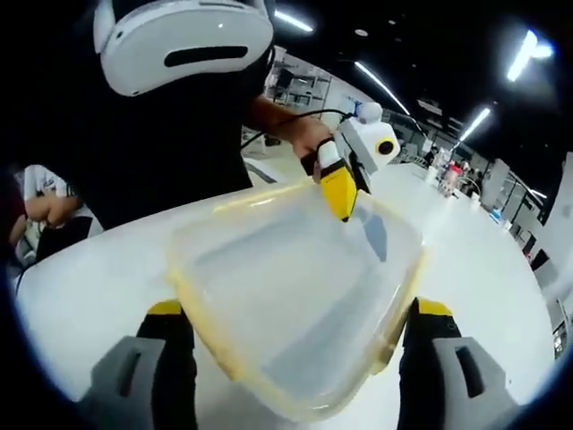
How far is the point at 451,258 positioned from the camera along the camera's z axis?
0.29 m

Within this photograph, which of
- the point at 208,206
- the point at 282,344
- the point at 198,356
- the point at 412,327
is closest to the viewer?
the point at 412,327

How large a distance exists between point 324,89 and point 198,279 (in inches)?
195.73

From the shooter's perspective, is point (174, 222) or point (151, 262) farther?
point (174, 222)

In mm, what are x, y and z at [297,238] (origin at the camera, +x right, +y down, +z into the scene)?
(1, 27, 245)

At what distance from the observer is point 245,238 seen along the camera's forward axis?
0.22 meters

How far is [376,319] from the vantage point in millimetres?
162

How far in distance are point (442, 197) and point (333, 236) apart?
804 millimetres

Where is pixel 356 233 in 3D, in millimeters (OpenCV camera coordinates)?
(92, 24, 282)

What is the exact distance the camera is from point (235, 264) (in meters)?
0.19

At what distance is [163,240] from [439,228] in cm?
57.6

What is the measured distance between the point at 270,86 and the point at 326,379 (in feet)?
12.43

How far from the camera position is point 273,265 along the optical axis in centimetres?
19.9

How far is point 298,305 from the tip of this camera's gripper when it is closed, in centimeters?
4.8

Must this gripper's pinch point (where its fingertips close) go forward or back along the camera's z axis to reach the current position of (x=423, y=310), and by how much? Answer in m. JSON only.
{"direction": "back", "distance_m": 0.052}

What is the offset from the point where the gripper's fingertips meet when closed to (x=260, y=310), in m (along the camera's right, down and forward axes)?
(-0.044, 0.027, 0.024)

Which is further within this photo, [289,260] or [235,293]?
[289,260]

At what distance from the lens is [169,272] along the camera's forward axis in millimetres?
154

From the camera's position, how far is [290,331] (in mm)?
141

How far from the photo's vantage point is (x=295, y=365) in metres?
0.12

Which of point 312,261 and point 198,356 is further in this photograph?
point 312,261

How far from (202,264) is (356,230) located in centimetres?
22.4

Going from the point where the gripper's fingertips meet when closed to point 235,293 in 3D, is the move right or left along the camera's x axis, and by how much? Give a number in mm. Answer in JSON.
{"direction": "left", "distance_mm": 69}

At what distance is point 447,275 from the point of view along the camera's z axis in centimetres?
24.5

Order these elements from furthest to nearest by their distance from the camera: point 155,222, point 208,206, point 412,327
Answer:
point 208,206
point 155,222
point 412,327

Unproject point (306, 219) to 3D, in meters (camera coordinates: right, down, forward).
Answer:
(0.014, 0.001, 0.285)

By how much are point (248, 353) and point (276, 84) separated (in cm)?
377.8
